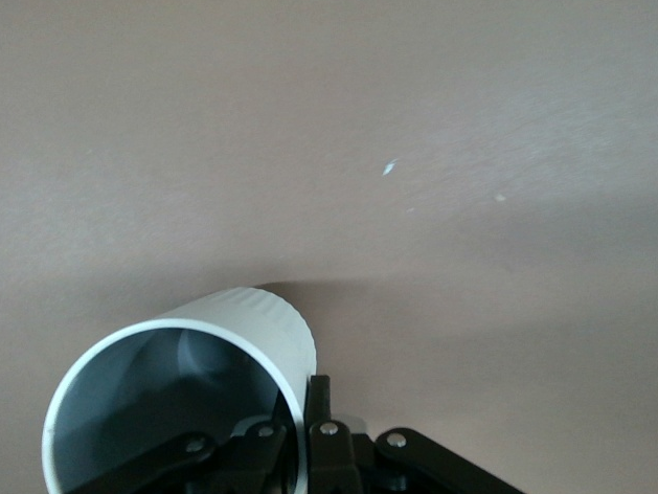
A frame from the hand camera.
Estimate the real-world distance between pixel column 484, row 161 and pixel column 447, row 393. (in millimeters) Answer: 128 millimeters
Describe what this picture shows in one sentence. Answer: A white, hollow cylindrical object like a cup, with a ridged edge at its far end, lies on its side against a plain beige-grey surface with black gripper fingers at its rim.
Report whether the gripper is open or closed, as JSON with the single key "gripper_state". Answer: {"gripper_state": "closed"}
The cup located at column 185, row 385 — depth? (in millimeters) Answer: 202 millimeters
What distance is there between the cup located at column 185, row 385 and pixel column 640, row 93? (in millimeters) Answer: 278 millimeters
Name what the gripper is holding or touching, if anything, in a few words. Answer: A white cup-like cylinder
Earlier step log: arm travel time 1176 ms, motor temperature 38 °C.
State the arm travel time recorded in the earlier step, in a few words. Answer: 1176 ms
